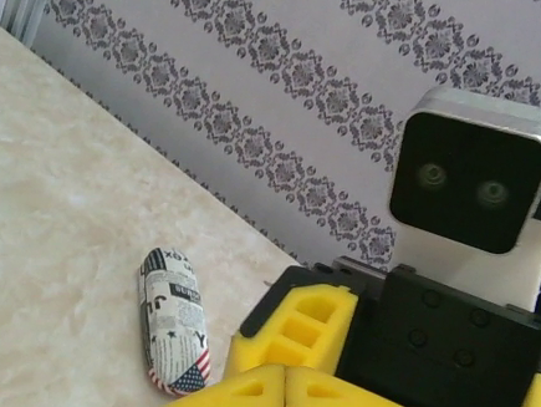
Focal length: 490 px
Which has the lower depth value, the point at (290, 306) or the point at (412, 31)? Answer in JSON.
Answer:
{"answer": "point at (290, 306)"}
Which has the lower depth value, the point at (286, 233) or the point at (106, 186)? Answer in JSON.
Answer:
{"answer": "point at (106, 186)"}
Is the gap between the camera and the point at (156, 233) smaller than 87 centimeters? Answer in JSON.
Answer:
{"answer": true}
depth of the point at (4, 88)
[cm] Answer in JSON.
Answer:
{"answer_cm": 63.5}
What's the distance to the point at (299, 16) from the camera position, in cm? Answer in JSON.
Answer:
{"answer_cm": 64.8}
